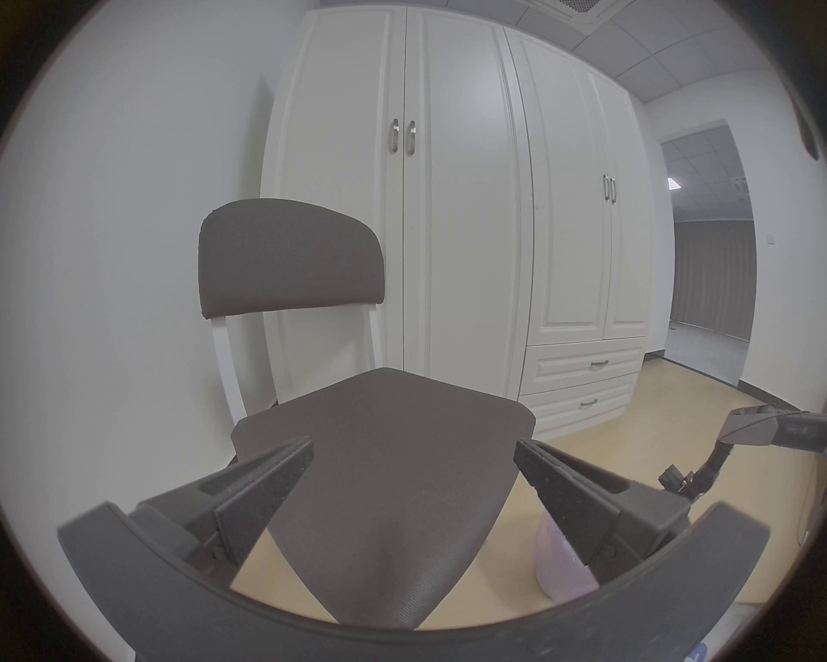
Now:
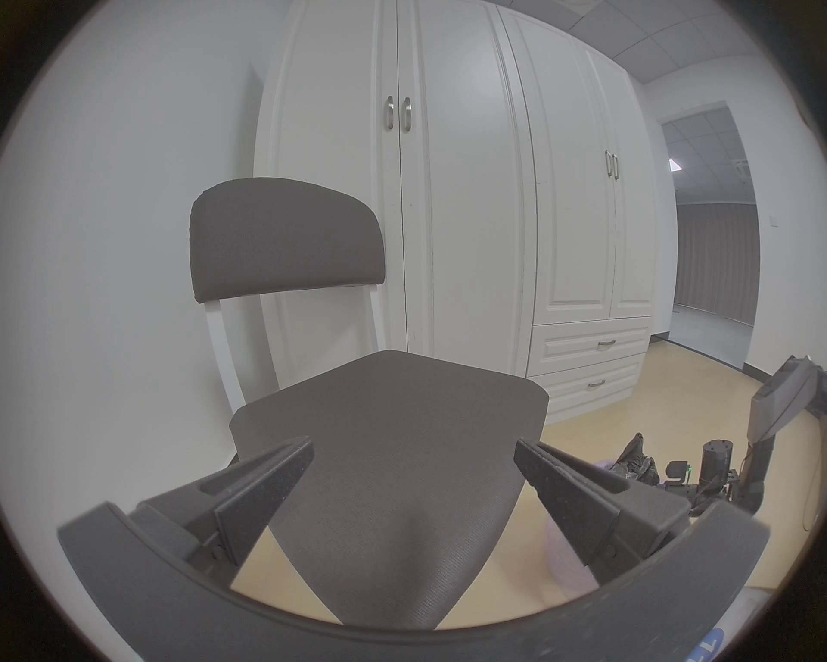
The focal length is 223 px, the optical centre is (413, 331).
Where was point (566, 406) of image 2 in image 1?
[558, 424]
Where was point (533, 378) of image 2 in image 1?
[522, 398]
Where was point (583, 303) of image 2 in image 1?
[577, 324]
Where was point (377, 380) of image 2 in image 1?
[373, 399]
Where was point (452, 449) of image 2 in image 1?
[440, 468]
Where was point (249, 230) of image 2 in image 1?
[256, 251]
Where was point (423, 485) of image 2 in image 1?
[412, 500]
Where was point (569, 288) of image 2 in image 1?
[563, 310]
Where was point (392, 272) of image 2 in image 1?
[391, 292]
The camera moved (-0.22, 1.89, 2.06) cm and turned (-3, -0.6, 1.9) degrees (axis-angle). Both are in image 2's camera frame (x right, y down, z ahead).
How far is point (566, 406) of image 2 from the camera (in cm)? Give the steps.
Match in image 1: (558, 424)
Lens distortion: too large to triangulate
Estimated depth: about 78.5 cm
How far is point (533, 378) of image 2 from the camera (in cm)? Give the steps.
Match in image 1: (522, 398)
Lens distortion: too large to triangulate
Estimated depth: about 71.8 cm
